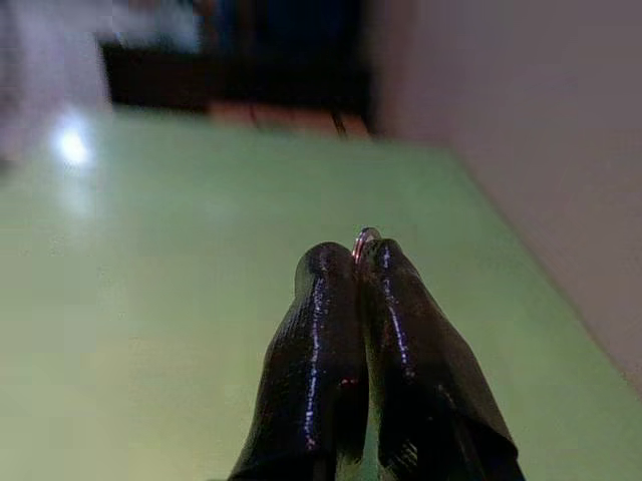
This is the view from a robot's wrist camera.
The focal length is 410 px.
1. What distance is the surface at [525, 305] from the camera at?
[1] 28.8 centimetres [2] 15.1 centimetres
[1]
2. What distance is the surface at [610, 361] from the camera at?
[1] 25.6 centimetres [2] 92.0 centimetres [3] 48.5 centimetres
[1]
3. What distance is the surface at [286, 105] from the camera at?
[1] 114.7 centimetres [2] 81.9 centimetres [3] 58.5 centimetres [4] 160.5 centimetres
[2]
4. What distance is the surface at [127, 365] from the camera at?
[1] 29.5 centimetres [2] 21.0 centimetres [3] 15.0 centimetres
[2]
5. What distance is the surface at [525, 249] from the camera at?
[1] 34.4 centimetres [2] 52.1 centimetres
[1]
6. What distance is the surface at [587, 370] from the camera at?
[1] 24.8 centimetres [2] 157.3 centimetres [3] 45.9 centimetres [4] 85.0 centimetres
[1]
